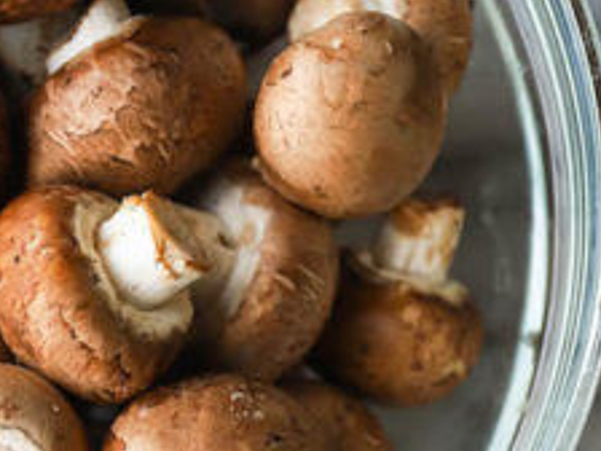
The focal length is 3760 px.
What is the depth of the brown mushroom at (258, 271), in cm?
64.7
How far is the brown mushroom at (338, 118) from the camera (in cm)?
63.5
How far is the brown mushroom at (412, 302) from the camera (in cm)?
66.9
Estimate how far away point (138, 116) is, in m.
0.64
